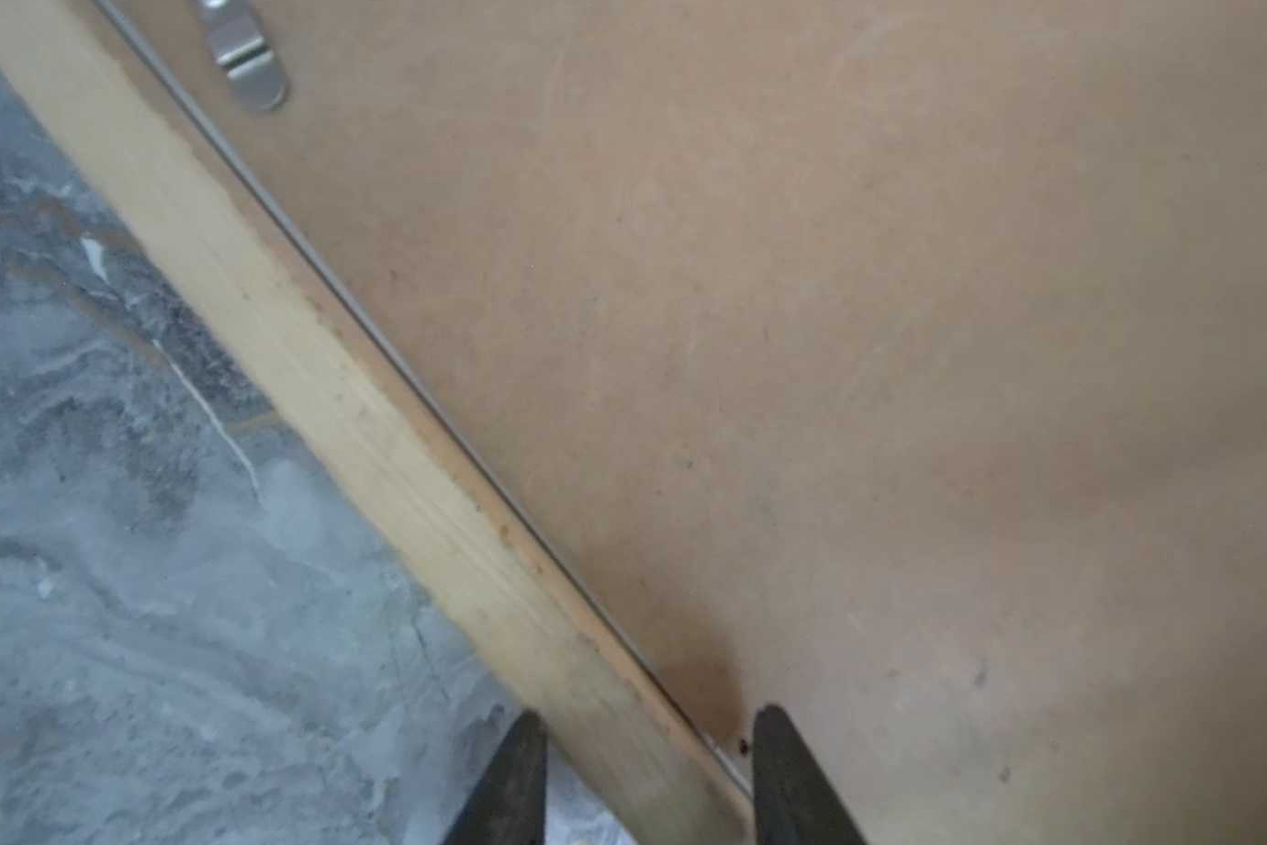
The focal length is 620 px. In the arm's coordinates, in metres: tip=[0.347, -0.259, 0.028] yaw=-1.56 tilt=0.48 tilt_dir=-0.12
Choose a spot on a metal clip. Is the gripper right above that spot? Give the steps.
Metal clip: pixel (241, 51)
Where the gripper would land: (643, 752)
Gap right in the picture ≈ -0.066 m
Gap up in the picture ≈ 0.105 m
Picture right, in the arm's axes = (cos(yaw), sin(yaw)) = (cos(-1.56), sin(-1.56)) = (0.011, -1.000)
Picture up, in the arm's axes = (-sin(yaw), cos(yaw)) = (1.000, 0.011)
Move = gap right × picture right + gap up × picture up = -0.066 × (0.011, -1.000) + 0.105 × (1.000, 0.011) = (0.104, 0.067) m
New position = tip + move = (0.347, -0.259) + (0.104, 0.067) = (0.451, -0.192) m
Distance to move = √(0.104² + 0.067²) = 0.124 m
Lined up (within 0.02 m)? 0.124 ≥ 0.02, so no
